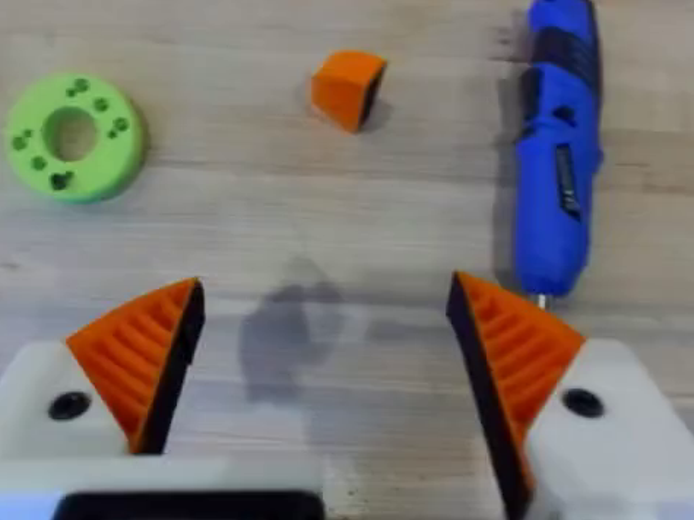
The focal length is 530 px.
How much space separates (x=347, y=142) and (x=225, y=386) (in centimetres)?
19.3

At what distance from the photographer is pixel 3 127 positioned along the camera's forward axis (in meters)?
0.364

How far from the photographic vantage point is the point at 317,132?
1.258 ft

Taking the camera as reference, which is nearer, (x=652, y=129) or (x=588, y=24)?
(x=588, y=24)

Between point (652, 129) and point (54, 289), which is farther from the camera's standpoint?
point (652, 129)

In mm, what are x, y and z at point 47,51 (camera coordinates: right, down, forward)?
(-215, -149, 369)

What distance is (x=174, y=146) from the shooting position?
37.4 cm

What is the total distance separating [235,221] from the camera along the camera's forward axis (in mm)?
375

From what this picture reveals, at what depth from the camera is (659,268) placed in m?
0.397

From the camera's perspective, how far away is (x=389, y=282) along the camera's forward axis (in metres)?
0.381

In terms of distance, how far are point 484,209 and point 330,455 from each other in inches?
8.03

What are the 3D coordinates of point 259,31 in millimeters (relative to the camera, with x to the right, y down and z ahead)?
(-64, -167, 384)

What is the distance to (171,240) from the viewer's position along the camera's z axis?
1.214 feet

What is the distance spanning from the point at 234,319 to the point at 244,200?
0.275 feet

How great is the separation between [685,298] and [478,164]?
177 mm

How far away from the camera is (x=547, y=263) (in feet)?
1.147

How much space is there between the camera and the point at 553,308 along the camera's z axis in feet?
1.288

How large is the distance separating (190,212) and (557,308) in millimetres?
270

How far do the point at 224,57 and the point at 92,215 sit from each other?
0.482 ft

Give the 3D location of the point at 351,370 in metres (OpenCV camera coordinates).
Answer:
(0.003, 0.077, 0.375)
